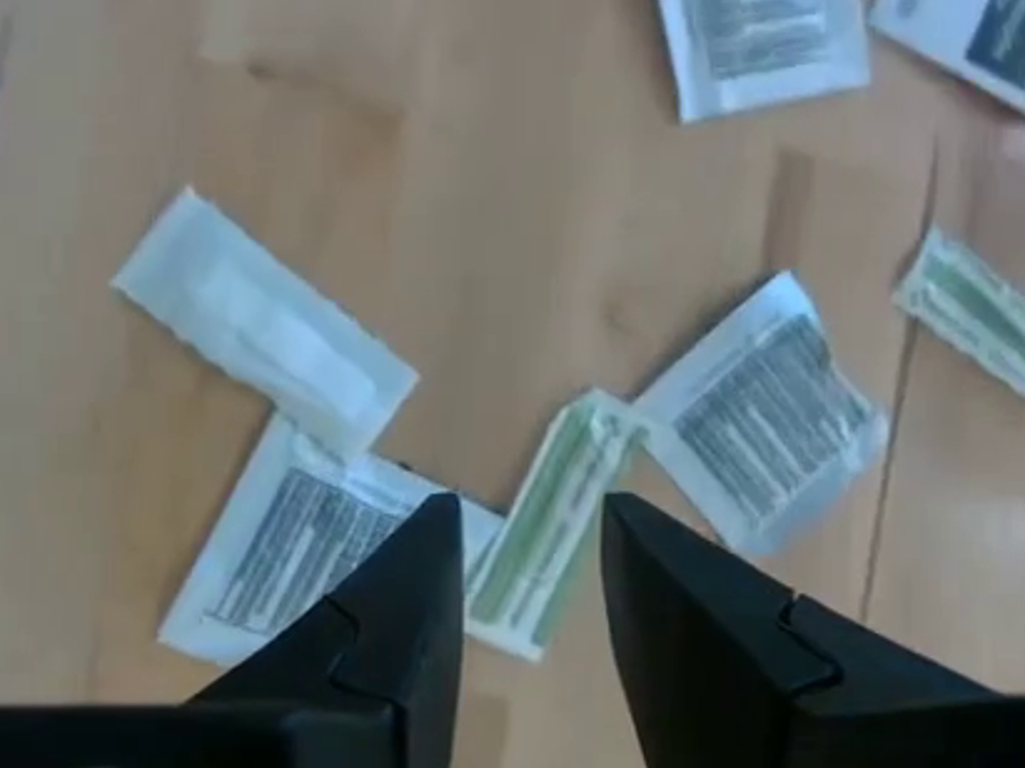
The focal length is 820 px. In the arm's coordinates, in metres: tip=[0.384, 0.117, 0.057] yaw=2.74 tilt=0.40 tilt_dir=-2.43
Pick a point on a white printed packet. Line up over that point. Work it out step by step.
White printed packet: at (298, 549)
Where the gripper would land: (462, 481)
Error right in the image ≈ -0.036 m
Error up in the image ≈ -0.013 m
Image right, in the arm's axes = (cos(yaw), sin(yaw)) = (cos(2.74), sin(2.74)) = (-0.920, 0.391)
Image up, in the arm's axes = (-sin(yaw), cos(yaw)) = (-0.391, -0.920)
Move = error right × image right + error up × image up = -0.036 × (-0.920, 0.391) + (-0.013) × (-0.391, -0.920) = (0.038, -0.002) m
New position = tip + move = (0.384, 0.117) + (0.038, -0.002) = (0.422, 0.115) m
Length of the move = √(0.038² + (-0.002)²) = 0.038 m
Lined up before the move (within 0.02 m)? 0.038 ≥ 0.02, so no
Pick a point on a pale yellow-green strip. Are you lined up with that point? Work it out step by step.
Pale yellow-green strip: at (549, 522)
Where the gripper would land: (462, 481)
Error right in the image ≈ 0.019 m
Error up in the image ≈ -0.009 m
Image right, in the arm's axes = (cos(yaw), sin(yaw)) = (cos(2.74), sin(2.74)) = (-0.920, 0.391)
Image up, in the arm's axes = (-sin(yaw), cos(yaw)) = (-0.391, -0.920)
Move = error right × image right + error up × image up = 0.019 × (-0.920, 0.391) + (-0.009) × (-0.391, -0.920) = (-0.014, 0.016) m
New position = tip + move = (0.384, 0.117) + (-0.014, 0.016) = (0.370, 0.133) m
Length of the move = √((-0.014)² + 0.016²) = 0.021 m
Lined up (within 0.02 m)? 0.021 ≥ 0.02, so no
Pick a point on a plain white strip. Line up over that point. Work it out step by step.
Plain white strip: at (270, 337)
Where the gripper would land: (462, 481)
Error right in the image ≈ -0.041 m
Error up in the image ≈ 0.030 m
Image right, in the arm's axes = (cos(yaw), sin(yaw)) = (cos(2.74), sin(2.74)) = (-0.920, 0.391)
Image up, in the arm's axes = (-sin(yaw), cos(yaw)) = (-0.391, -0.920)
Move = error right × image right + error up × image up = -0.041 × (-0.920, 0.391) + 0.030 × (-0.391, -0.920) = (0.026, -0.044) m
New position = tip + move = (0.384, 0.117) + (0.026, -0.044) = (0.410, 0.073) m
Length of the move = √(0.026² + (-0.044)²) = 0.051 m
Lined up before the move (within 0.02 m)? 0.051 ≥ 0.02, so no
